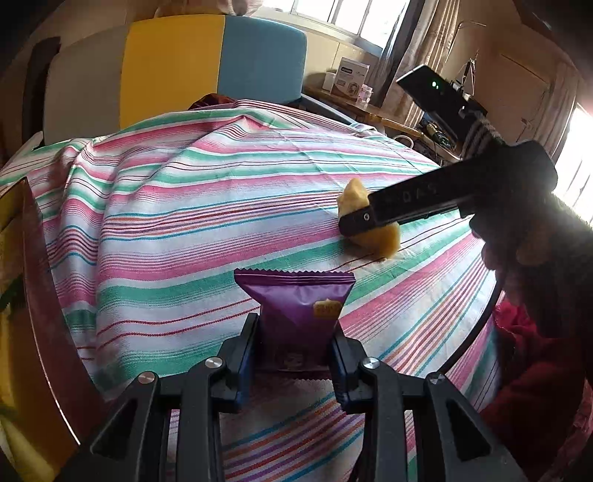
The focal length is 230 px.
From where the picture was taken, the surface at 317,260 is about 18 centimetres away.
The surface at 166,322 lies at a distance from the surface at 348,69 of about 131 centimetres.
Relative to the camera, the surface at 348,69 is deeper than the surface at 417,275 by 64 centimetres.
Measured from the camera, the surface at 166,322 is 12 centimetres away.
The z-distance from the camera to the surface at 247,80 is 67 centimetres.
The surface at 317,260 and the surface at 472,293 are 20 centimetres apart.
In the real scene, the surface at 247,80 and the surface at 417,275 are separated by 90 centimetres, point to point.
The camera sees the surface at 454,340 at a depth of 16 centimetres.
